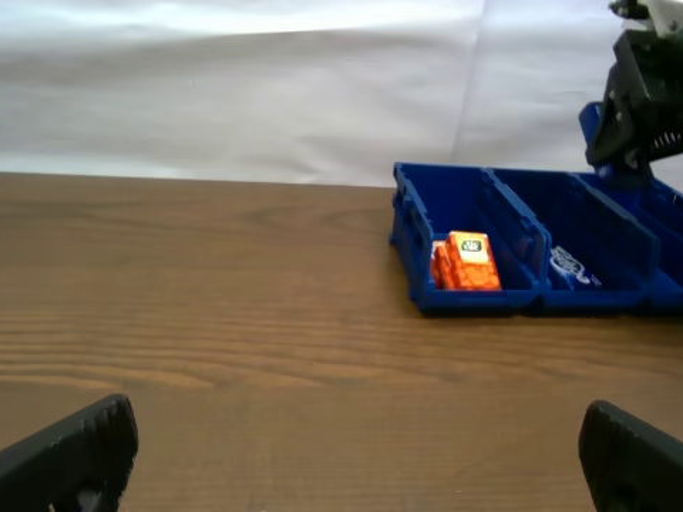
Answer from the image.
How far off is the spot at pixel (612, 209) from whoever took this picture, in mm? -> 422 mm
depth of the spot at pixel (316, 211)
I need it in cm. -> 55 cm
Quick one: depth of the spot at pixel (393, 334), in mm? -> 372 mm
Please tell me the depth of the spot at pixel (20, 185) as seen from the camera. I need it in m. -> 0.54 m
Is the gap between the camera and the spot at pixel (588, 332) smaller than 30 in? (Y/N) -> Y
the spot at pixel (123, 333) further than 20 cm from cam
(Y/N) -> Y
